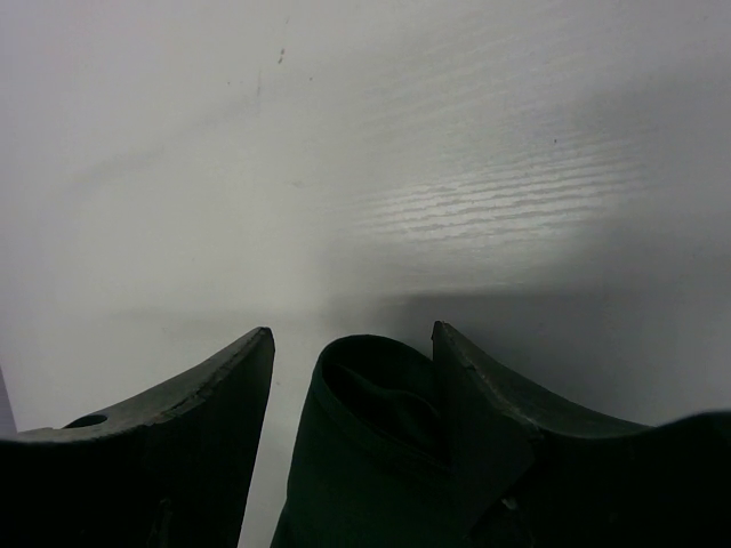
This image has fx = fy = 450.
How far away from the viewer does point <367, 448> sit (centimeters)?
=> Around 14.8 centimeters.
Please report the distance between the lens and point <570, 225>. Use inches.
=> It's 4.9 inches away.
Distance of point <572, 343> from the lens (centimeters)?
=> Depth: 13.0 centimeters.
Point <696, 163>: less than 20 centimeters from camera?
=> Yes
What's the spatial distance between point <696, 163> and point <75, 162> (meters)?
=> Around 0.385 meters.
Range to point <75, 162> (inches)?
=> Approximately 13.4 inches.
